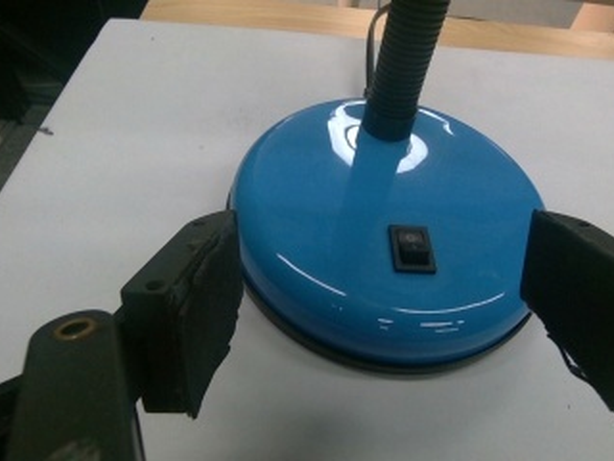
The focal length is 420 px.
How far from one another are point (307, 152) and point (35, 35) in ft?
4.37

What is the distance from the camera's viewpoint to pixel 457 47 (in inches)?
13.15

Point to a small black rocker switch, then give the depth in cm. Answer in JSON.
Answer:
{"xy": [411, 248], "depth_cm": 14.9}

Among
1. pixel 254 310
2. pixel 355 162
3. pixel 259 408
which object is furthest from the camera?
pixel 355 162

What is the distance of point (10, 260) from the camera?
16.7 centimetres

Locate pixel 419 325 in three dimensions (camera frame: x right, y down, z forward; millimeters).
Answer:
(38, 32, 138)

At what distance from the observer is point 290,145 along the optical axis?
0.18m

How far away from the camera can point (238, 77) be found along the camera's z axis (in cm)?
26.2

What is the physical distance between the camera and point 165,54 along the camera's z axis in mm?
272

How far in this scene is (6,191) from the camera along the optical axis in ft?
0.63

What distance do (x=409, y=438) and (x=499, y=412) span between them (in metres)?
0.03

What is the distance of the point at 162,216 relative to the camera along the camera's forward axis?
0.611 ft

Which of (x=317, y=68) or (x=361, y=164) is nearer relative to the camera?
(x=361, y=164)

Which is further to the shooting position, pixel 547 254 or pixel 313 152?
pixel 313 152

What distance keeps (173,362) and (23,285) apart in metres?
0.12

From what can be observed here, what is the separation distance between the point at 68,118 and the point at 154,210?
84 millimetres

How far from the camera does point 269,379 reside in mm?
143

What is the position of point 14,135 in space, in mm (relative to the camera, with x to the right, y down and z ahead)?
(-816, -266, 1227)
